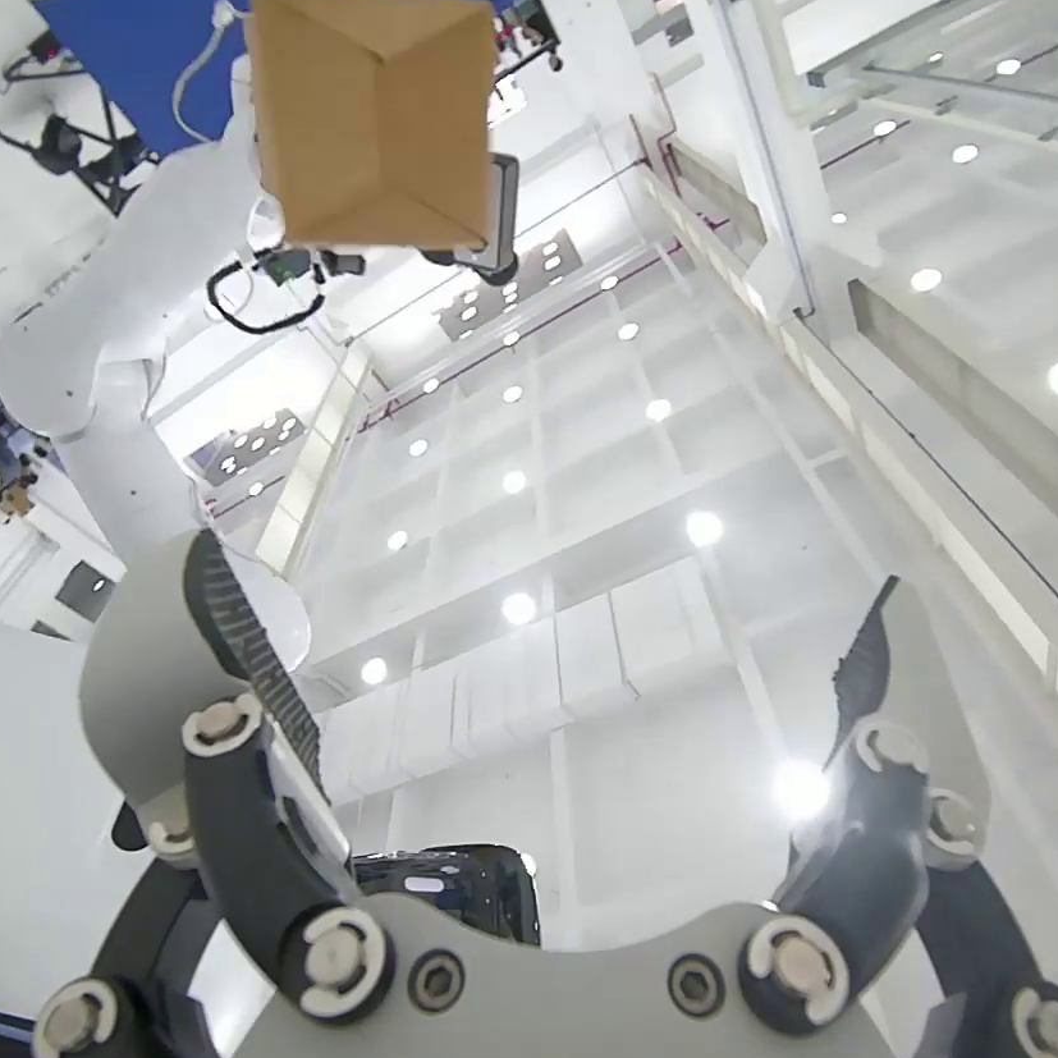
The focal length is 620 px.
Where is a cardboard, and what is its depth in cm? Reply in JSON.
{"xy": [369, 88], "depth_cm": 21.1}
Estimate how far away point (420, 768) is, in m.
6.425
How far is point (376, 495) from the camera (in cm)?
843.6
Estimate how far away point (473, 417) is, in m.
8.528
